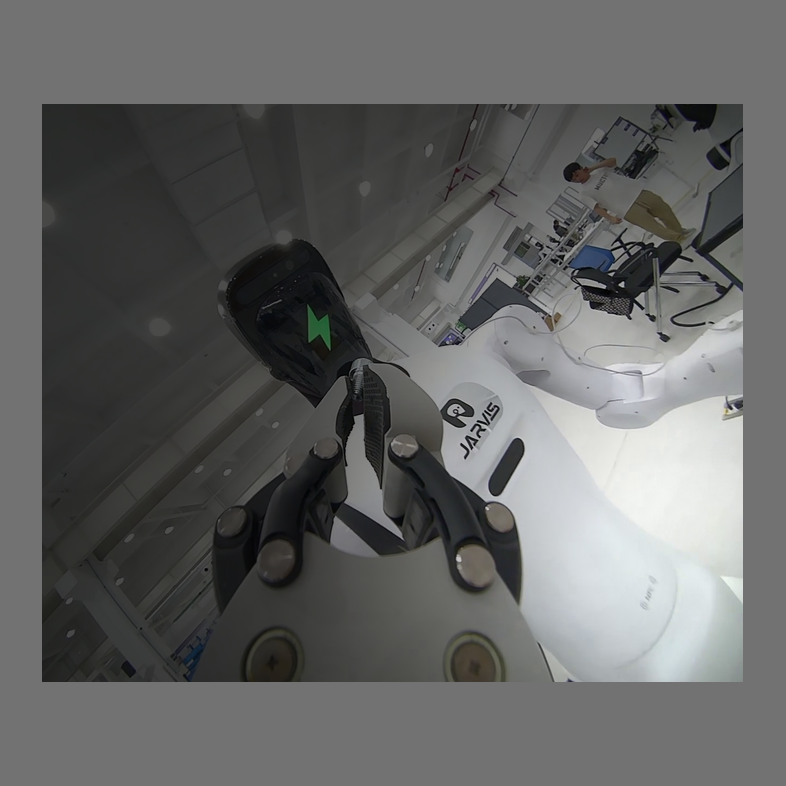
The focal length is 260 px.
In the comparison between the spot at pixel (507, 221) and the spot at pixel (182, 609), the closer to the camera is the spot at pixel (182, 609).
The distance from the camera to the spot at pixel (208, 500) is 5.09 metres.
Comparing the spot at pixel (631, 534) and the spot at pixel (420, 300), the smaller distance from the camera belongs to the spot at pixel (631, 534).
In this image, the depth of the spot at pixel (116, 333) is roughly 2.70 metres.
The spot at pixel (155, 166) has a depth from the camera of 2.08 metres.
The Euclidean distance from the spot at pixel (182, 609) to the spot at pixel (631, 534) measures 6.27 metres.
